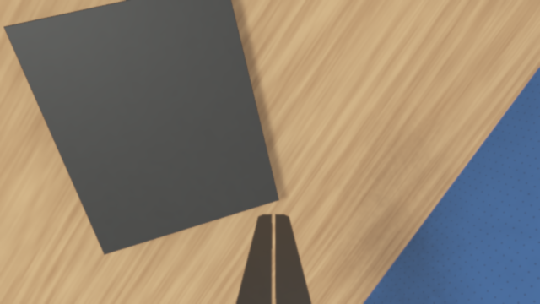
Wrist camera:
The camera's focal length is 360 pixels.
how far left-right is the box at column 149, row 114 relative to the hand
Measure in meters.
left by 0.104 m
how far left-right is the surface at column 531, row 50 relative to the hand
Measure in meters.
right by 0.290 m
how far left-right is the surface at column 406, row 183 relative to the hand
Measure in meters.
right by 0.154 m
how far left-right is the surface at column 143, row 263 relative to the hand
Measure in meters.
left by 0.132 m
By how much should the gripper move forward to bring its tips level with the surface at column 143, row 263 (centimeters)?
14.2 cm
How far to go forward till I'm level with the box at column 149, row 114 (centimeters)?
18.5 cm
